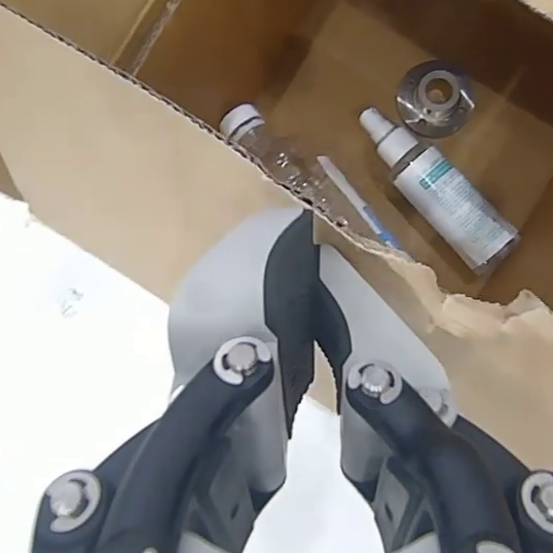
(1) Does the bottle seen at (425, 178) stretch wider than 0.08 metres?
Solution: no
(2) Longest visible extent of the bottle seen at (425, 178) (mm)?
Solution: around 140 millimetres
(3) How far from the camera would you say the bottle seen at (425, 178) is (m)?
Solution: around 0.333 metres
